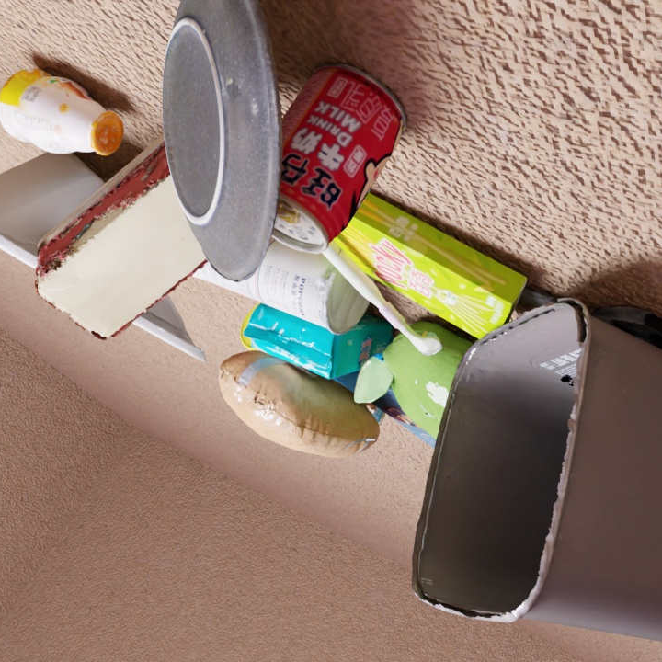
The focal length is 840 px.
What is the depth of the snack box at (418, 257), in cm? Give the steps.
Edge pixels: (348, 224), (510, 313)
Real span across the view ≈ 13.7 cm
Span in pixels = √((510 − 348)² + (313 − 224)²) = 185 px
Depth = focal length × real span / span in pixels = 840 × 13.7 / 185 = 62.2 cm
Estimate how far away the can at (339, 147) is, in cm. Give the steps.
Edge pixels: (374, 79), (274, 239)
Real span across the view ≈ 11.1 cm
Span in pixels = √((374 − 274)² + (239 − 79)²) = 189 px
Depth = focal length × real span / span in pixels = 840 × 11.1 / 189 = 49.3 cm
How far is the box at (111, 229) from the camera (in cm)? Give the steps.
Edge pixels: (39, 294), (173, 182)
Real span across the view ≈ 14.1 cm
Span in pixels = √((173 − 39)² + (294 − 182)²) = 175 px
Depth = focal length × real span / span in pixels = 840 × 14.1 / 175 = 67.7 cm
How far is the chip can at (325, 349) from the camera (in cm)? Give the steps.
Edge pixels: (240, 326), (390, 341)
Real span across the view ≈ 17.3 cm
Span in pixels = √((390 − 240)² + (341 − 326)²) = 151 px
Depth = focal length × real span / span in pixels = 840 × 17.3 / 151 = 96.2 cm
